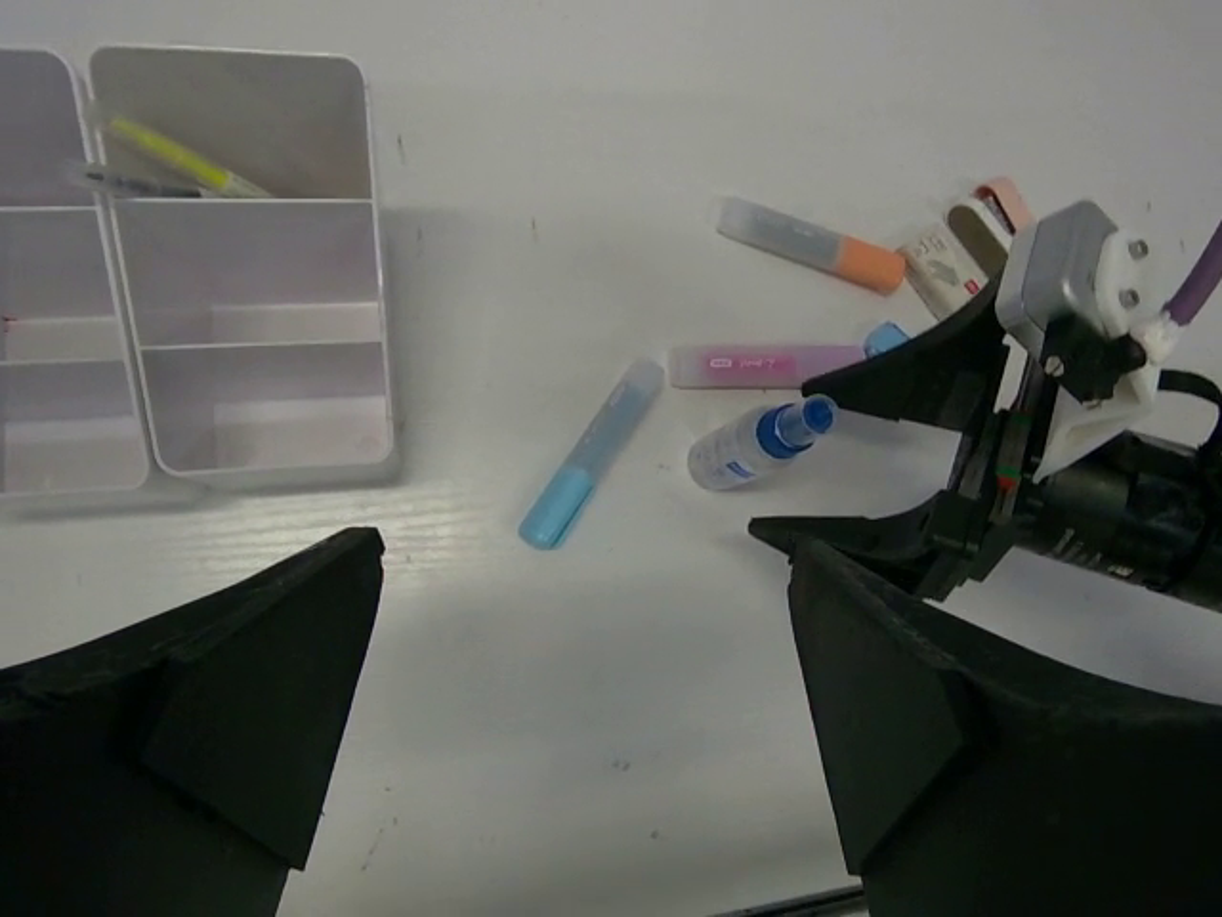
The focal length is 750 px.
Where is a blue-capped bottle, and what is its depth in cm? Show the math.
Position in the image: (753, 447)
Edges: (749, 411), (777, 468)
Apparent span = √((777 - 749)² + (468 - 411)²) = 64 px
True span ≈ 2.9 cm
Depth = focal length · true span / apparent span = 750 · 2.9 / 64 = 34.0 cm
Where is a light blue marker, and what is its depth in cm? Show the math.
Position in the image: (566, 495)
Edges: (534, 545), (655, 364)
Apparent span = √((655 - 534)² + (545 - 364)²) = 218 px
True span ≈ 12.1 cm
Depth = focal length · true span / apparent span = 750 · 12.1 / 218 = 41.6 cm
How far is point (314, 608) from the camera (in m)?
0.117
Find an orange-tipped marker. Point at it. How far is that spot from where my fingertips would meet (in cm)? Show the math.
Where the fingertips would meet: pixel (580, 549), depth ≈ 14.9 cm
Orange-tipped marker: pixel (850, 258), depth ≈ 44.7 cm
Ahead = object depth - fingertip depth = 44.7 - 14.9 = 29.8 cm
Right of the fingertips ≈ 14.9 cm
Down from the fingertips ≈ -14.0 cm
Total distance = √(ahead² + right² + down²) = √(29.8² + 14.9² + (-14.0)²) = 36.1 cm
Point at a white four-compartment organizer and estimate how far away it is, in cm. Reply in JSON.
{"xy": [231, 381], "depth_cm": 33.8}
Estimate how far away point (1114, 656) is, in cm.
46.4
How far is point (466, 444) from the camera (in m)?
0.400
